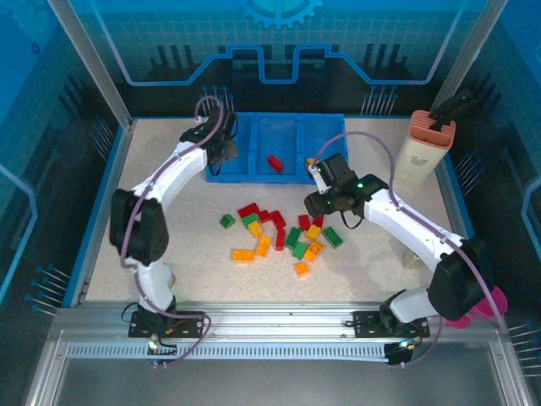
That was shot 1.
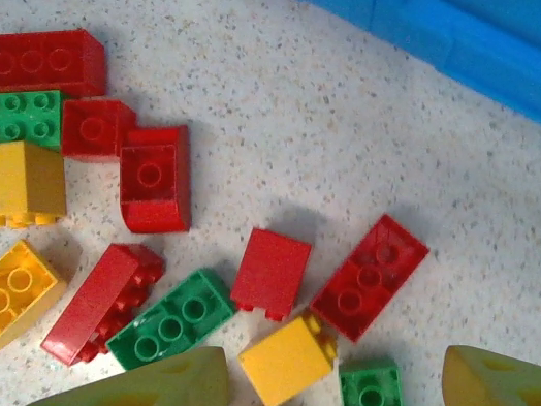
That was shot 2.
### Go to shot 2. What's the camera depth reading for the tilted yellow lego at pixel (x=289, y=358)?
20.1 centimeters

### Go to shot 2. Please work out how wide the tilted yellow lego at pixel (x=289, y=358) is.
3.2 centimeters

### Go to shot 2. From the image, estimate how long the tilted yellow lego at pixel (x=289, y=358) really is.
4.8 centimeters

